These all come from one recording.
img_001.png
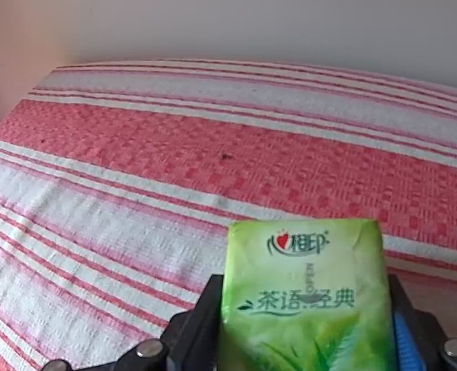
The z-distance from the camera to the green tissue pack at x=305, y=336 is 8 cm.
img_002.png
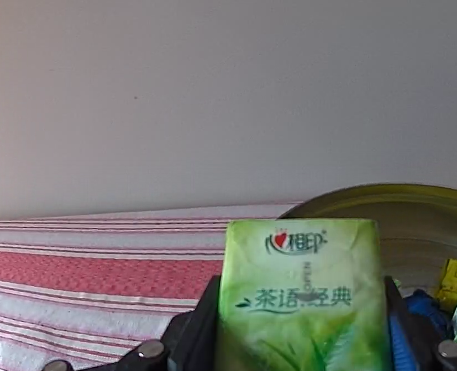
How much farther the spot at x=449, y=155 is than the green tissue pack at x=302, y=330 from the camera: 27 cm.
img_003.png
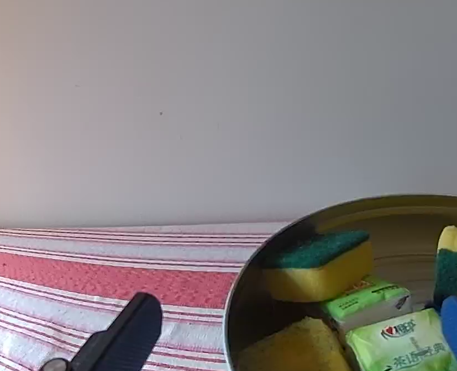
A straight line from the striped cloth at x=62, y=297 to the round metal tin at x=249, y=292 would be 22 cm long.
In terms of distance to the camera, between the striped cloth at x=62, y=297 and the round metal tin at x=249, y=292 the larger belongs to the striped cloth.
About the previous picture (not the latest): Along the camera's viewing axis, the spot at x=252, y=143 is 38 cm out.
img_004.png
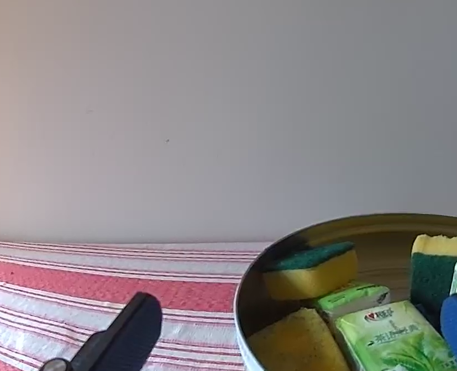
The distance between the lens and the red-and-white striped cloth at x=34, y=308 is 32 cm.
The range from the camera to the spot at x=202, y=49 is 39 cm.
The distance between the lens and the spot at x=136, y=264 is 40 cm.
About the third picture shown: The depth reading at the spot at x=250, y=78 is 35 cm.
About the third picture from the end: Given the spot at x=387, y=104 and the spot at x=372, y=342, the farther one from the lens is the spot at x=387, y=104.
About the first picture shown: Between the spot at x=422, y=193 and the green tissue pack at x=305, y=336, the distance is 10 cm.
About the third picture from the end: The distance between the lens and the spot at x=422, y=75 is 32 cm.
